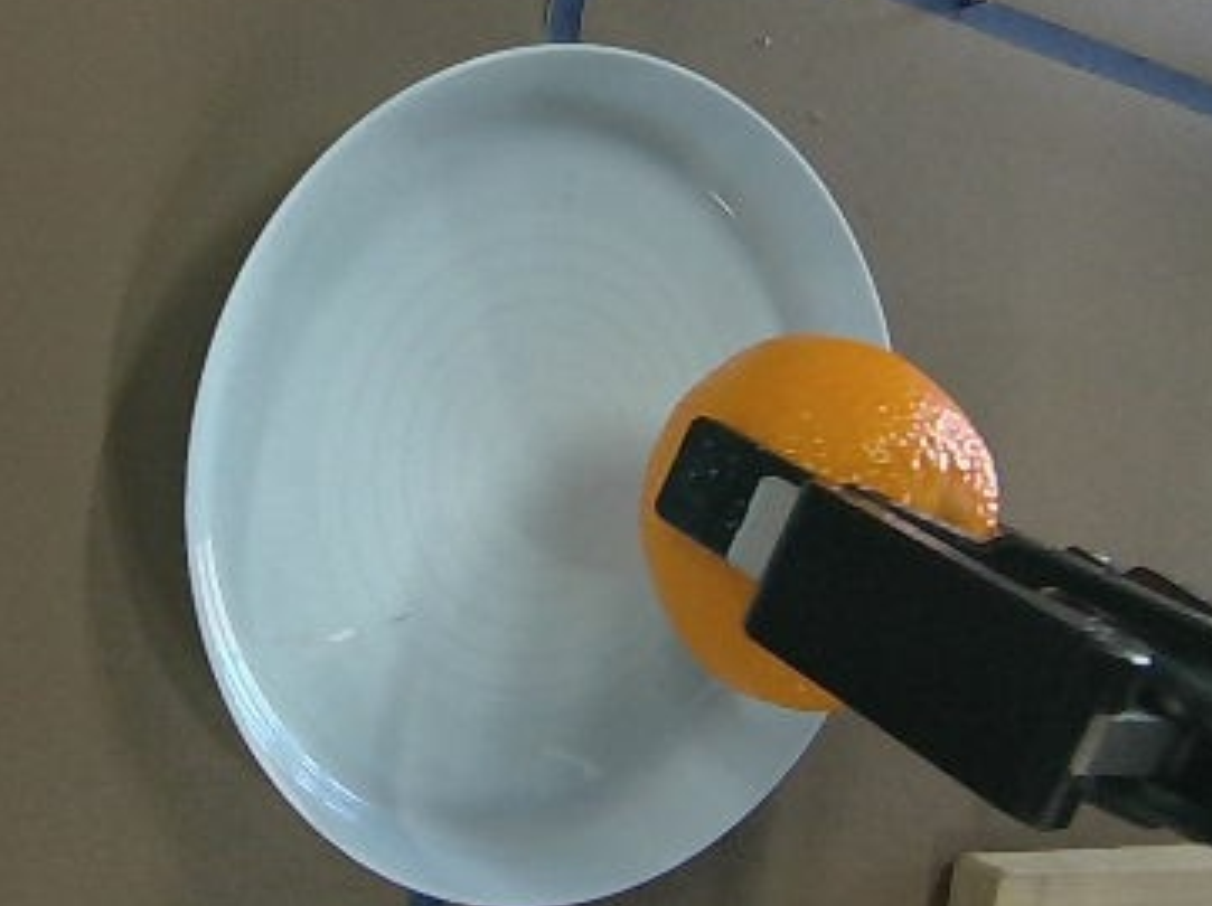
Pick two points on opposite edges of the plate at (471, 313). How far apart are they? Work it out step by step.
Physical size ≈ 18.8 cm
Edges: (449, 897), (596, 47)
Size in the image = √((596 − 449)² + (897 − 47)²) = 863 px
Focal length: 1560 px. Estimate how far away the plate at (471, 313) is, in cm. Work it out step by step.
Distance from the camera = focal length × physical size ÷ size in the image = 1560 × 18.8 ÷ 863 = 34.0 cm
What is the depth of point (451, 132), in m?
0.340
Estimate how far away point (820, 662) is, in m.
0.273
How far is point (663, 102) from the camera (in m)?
0.363
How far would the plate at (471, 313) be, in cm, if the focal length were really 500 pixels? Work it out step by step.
Distance from the camera = focal length × physical size ÷ size in the image = 500 × 18.8 ÷ 863 = 10.9 cm
